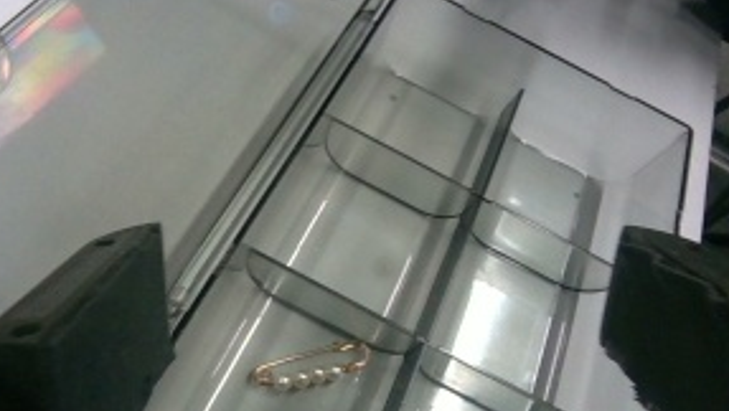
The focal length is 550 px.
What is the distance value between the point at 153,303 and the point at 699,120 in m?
0.295

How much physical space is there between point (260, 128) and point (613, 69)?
18.8 centimetres

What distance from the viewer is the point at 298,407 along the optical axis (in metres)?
0.167

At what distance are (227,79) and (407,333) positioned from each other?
0.415 feet

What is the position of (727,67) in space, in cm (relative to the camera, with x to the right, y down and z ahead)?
(87.7, -33.3, 139.5)

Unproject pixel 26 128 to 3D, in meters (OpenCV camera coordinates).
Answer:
(-0.119, -0.027, 0.189)

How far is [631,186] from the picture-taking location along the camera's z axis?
238 mm

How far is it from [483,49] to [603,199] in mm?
83

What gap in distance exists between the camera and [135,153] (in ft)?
0.642

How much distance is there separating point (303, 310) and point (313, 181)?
0.052 m

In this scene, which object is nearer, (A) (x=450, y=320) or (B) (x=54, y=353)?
(B) (x=54, y=353)

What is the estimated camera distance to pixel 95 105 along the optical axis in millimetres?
201

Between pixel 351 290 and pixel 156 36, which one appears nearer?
pixel 351 290

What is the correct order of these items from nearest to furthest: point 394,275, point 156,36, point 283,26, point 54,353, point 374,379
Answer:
point 54,353, point 374,379, point 394,275, point 156,36, point 283,26

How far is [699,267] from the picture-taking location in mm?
79

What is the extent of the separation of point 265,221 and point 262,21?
0.099 m

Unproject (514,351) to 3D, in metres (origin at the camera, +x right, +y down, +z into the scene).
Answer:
(0.053, 0.052, 0.196)

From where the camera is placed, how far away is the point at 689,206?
0.258 m

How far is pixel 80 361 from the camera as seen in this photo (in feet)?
0.209

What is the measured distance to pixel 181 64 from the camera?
221 mm

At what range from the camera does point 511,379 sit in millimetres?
191

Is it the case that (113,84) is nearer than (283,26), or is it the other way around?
(113,84)

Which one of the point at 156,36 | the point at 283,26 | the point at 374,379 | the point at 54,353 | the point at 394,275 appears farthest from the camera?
the point at 283,26
